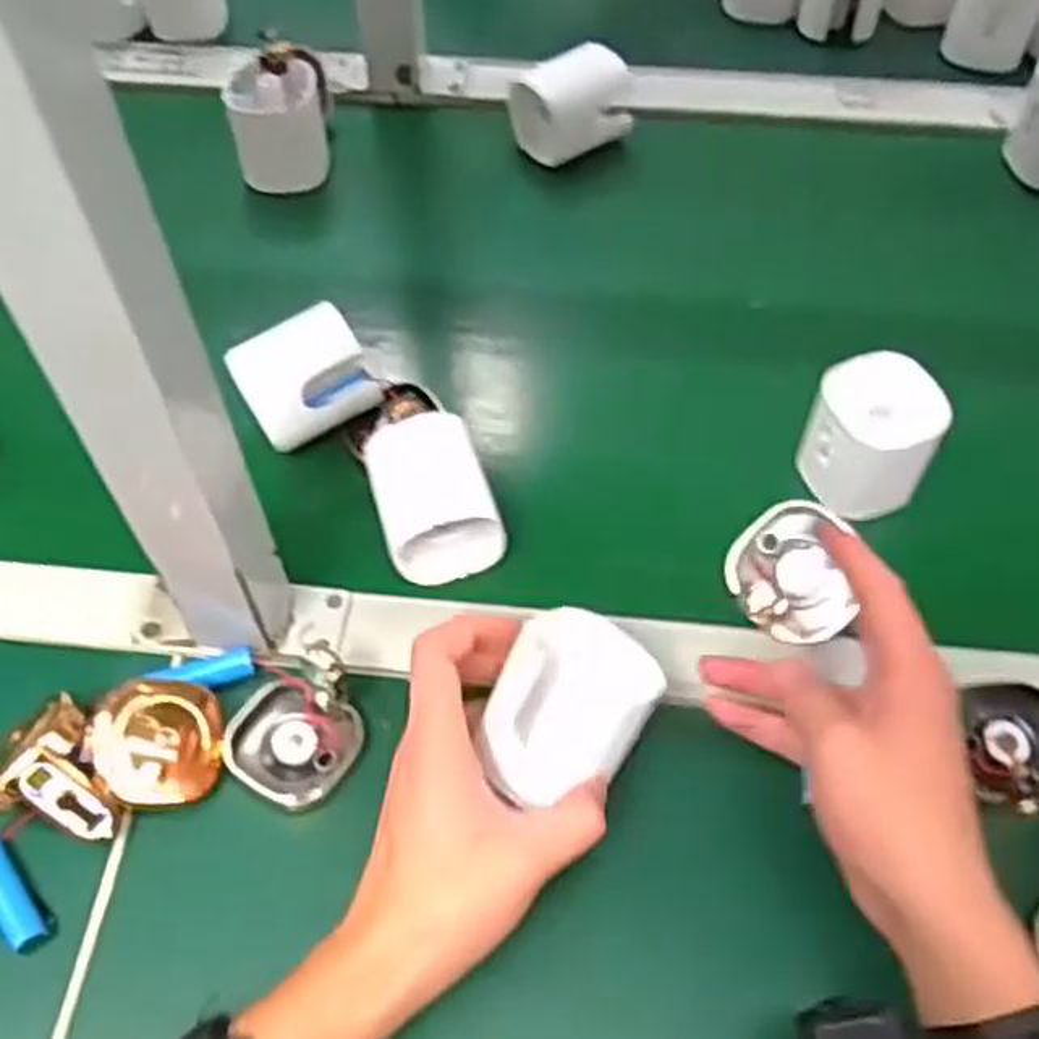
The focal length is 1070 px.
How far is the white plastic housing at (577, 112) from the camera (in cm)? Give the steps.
Opposite edges: (512, 129), (631, 76)
Physical span ≈ 8.4 cm
Span in pixels = √((631 − 512)² + (129 − 76)²) = 130 px
Depth = focal length × physical span / span in pixels = 1070 × 8.4 / 130 = 69.1 cm
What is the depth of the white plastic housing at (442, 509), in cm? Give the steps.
Opposite edges: (413, 414), (465, 579)
Physical span ≈ 8.5 cm
Span in pixels = √((465 − 413)² + (579 − 414)²) = 173 px
Depth = focal length × physical span / span in pixels = 1070 × 8.5 / 173 = 52.6 cm
